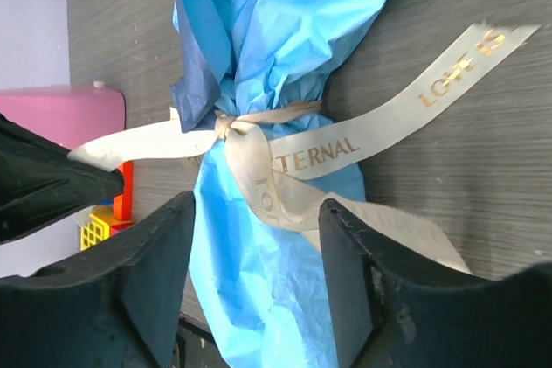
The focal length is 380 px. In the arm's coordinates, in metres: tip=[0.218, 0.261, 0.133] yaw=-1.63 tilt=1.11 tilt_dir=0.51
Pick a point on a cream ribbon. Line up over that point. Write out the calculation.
Cream ribbon: pixel (272, 164)
Where the gripper would land: (402, 188)
Offset right in the picture ≈ -0.032 m
Offset up in the picture ≈ 0.014 m
Picture right, in the arm's axes = (cos(yaw), sin(yaw)) = (cos(-1.63), sin(-1.63)) = (-0.059, -0.998)
Picture up, in the arm's axes = (-sin(yaw), cos(yaw)) = (0.998, -0.059)
Move = offset right × picture right + offset up × picture up = -0.032 × (-0.059, -0.998) + 0.014 × (0.998, -0.059) = (0.016, 0.031) m
Goal = tip + move = (0.218, 0.261) + (0.016, 0.031) = (0.234, 0.292) m
Distance to move = √(0.016² + 0.031²) = 0.035 m
Lined up to begin with (within 0.02 m)? 0.035 ≥ 0.02, so no
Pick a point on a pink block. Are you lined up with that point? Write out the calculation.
Pink block: pixel (71, 114)
Where the gripper would land: (402, 188)
Offset right in the picture ≈ -0.383 m
Offset up in the picture ≈ 0.066 m
Picture right, in the arm's axes = (cos(yaw), sin(yaw)) = (cos(-1.63), sin(-1.63)) = (-0.059, -0.998)
Picture up, in the arm's axes = (-sin(yaw), cos(yaw)) = (0.998, -0.059)
Move = offset right × picture right + offset up × picture up = -0.383 × (-0.059, -0.998) + 0.066 × (0.998, -0.059) = (0.088, 0.378) m
Goal = tip + move = (0.218, 0.261) + (0.088, 0.378) = (0.306, 0.639) m
Distance to move = √(0.088² + 0.378²) = 0.388 m
Lined up (within 0.02 m)? 0.388 ≥ 0.02, so no
